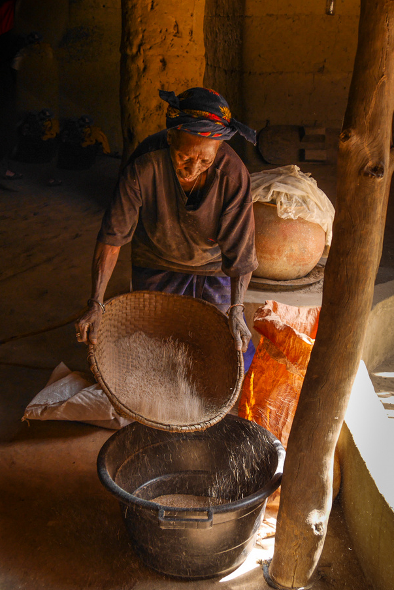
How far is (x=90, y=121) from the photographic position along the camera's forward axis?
24.4 ft

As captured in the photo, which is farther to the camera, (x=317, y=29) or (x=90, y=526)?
(x=317, y=29)

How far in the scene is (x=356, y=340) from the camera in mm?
1768

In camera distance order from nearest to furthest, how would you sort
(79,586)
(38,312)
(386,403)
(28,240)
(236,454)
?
1. (79,586)
2. (236,454)
3. (386,403)
4. (38,312)
5. (28,240)

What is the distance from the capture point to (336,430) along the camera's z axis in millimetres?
1895

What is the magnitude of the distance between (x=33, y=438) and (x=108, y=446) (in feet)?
3.07

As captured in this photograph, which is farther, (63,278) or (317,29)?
(317,29)

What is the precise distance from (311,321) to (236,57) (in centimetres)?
440

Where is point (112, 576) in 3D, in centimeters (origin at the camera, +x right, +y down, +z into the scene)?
(-31, 104, 209)

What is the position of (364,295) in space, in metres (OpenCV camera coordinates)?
(0.52, 0.00, 1.73)

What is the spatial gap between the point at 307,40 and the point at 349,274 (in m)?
5.21

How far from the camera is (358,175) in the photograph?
161 centimetres

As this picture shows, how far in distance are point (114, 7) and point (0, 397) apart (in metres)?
5.94

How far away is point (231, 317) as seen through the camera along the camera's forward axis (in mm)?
2137

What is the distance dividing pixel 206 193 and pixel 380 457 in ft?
3.83

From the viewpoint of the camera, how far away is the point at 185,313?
7.52 feet

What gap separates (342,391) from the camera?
183 centimetres

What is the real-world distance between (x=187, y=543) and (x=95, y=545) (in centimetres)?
46

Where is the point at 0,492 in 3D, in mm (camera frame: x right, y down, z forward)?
(-876, 879, 2514)

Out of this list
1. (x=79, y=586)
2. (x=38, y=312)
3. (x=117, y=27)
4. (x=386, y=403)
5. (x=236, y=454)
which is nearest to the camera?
(x=79, y=586)

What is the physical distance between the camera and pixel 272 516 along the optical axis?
246 cm

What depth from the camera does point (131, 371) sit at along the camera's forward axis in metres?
2.27

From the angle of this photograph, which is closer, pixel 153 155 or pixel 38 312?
pixel 153 155
